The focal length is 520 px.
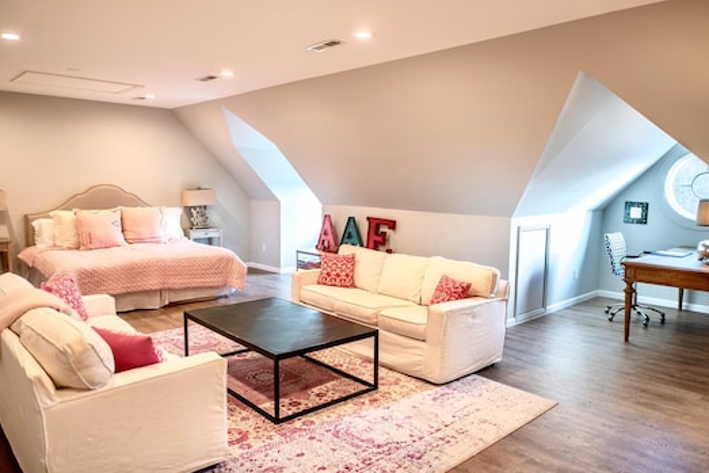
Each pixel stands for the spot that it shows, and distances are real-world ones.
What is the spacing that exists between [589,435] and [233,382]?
2.35 metres

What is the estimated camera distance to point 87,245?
6.15m

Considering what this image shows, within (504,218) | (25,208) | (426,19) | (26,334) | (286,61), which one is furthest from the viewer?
(25,208)

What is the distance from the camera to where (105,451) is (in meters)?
2.30

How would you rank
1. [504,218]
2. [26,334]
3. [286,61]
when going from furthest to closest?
[504,218]
[286,61]
[26,334]

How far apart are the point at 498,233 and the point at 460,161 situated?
0.86 m

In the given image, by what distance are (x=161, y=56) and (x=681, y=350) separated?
506cm

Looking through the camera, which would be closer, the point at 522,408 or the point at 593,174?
the point at 522,408

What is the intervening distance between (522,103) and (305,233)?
5.04 m

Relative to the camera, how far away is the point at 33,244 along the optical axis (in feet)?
21.1

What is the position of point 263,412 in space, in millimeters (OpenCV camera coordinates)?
(-554, 1077, 3206)

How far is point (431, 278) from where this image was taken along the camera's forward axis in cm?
432

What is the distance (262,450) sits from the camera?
2.83 metres

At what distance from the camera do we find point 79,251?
609 centimetres

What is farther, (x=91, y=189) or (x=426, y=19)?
(x=91, y=189)

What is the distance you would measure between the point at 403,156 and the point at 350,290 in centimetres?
152

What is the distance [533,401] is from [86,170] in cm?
616

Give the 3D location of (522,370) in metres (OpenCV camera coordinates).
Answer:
(1.31, 1.04, 4.03)

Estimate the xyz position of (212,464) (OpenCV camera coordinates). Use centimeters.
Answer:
(-71, 114, 263)

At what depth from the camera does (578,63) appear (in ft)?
11.0

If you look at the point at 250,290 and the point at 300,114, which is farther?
the point at 250,290

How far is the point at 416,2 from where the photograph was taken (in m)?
2.78

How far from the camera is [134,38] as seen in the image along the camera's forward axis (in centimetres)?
365
